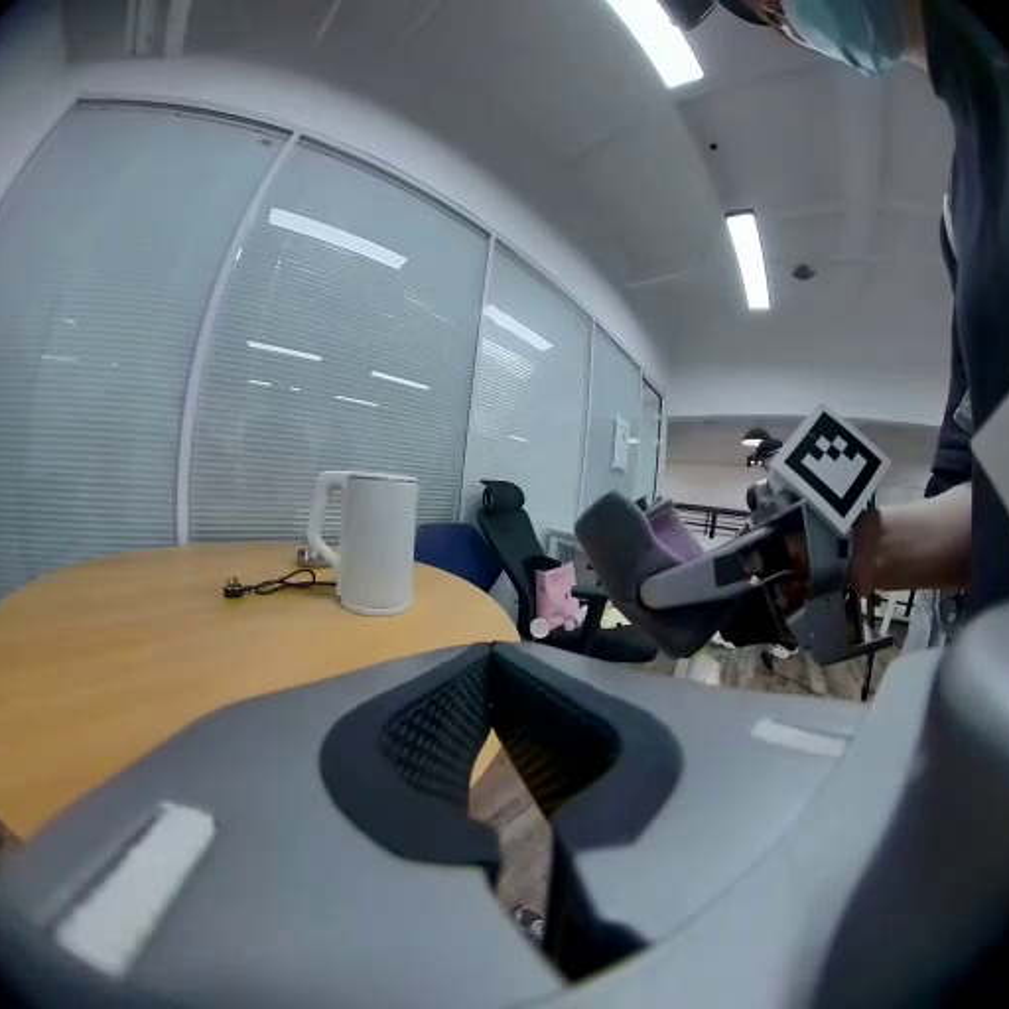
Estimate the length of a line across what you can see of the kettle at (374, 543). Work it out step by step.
True size ≈ 20.2 cm
Endpoints: (305, 538), (414, 546)
Apparent size = sqrt((414 - 305)^2 + (546 - 538)^2) = 109 px
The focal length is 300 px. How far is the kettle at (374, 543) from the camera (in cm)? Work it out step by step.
Depth = focal length * true size / apparent size = 300 * 20.2 / 109 = 55.6 cm
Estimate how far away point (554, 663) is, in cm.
9.2
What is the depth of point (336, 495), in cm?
100.5
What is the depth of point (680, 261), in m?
2.359
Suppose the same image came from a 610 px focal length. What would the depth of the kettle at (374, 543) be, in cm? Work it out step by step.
Depth = focal length * true size / apparent size = 610 * 20.2 / 109 = 113.0 cm
